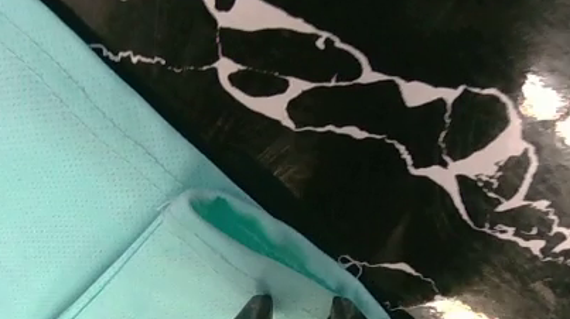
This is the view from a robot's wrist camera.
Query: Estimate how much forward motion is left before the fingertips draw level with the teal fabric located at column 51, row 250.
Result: 2.4 cm
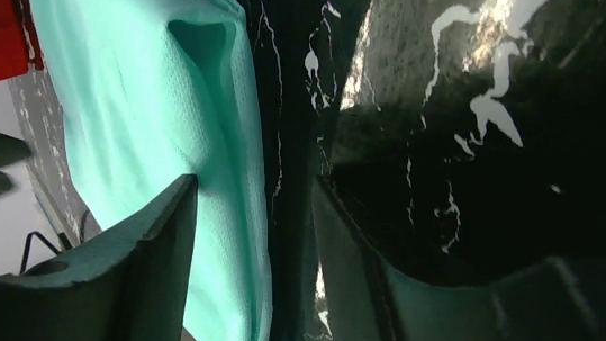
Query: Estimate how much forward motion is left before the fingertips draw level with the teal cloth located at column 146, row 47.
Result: 3.4 cm
